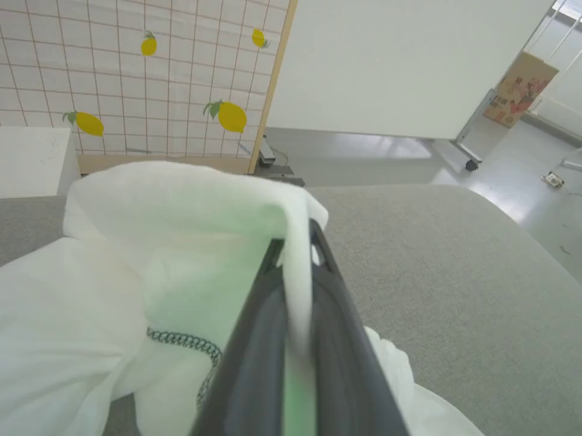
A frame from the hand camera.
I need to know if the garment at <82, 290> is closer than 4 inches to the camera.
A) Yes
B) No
B

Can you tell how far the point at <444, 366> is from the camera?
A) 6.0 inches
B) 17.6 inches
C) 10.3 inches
C

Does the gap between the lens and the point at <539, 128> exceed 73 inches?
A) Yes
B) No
A

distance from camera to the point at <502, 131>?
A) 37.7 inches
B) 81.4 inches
B

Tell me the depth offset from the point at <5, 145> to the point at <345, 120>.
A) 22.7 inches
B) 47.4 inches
A

